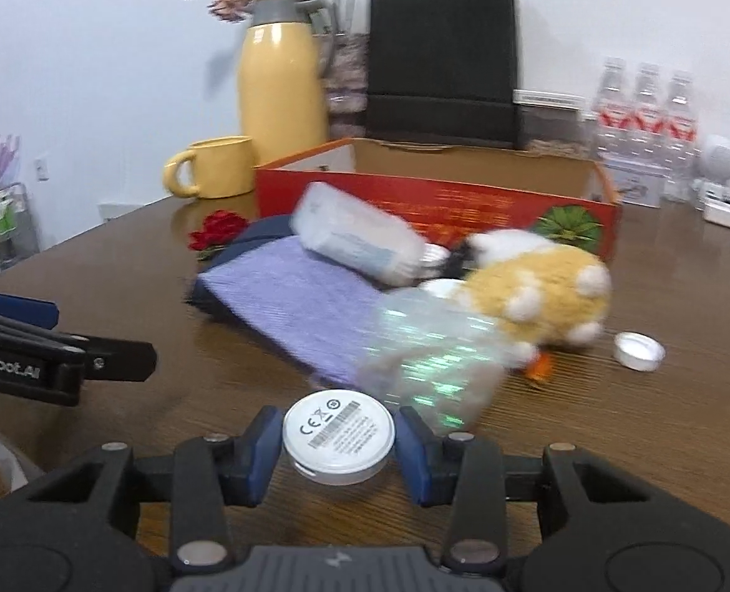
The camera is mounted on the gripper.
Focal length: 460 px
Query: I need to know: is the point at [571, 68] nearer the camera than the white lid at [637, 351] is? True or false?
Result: false
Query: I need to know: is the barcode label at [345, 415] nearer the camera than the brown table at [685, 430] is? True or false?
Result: true
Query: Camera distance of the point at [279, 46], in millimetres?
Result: Estimated at 612 millimetres.
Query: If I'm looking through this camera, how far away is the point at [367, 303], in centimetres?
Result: Maybe 30.3 centimetres.
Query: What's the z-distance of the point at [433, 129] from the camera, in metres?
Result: It's roughly 0.724 metres from the lens.
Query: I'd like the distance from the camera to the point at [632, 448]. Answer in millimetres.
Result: The camera is 192 millimetres from the point at [632, 448].
